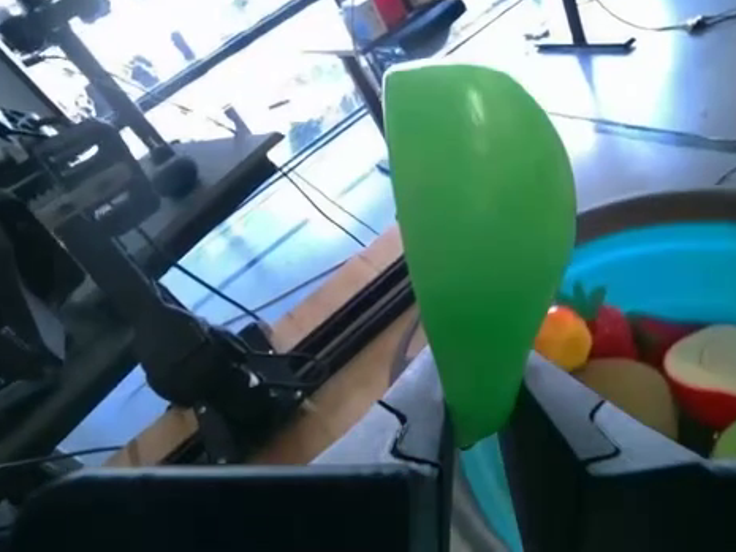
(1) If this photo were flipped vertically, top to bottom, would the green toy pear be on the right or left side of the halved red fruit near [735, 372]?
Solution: left
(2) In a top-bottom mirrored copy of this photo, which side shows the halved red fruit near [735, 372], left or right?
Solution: right
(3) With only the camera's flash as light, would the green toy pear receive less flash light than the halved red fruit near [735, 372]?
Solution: no
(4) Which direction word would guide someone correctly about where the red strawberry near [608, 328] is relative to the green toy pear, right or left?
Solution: right
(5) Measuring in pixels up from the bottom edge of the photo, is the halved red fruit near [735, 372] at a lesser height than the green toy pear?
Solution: yes
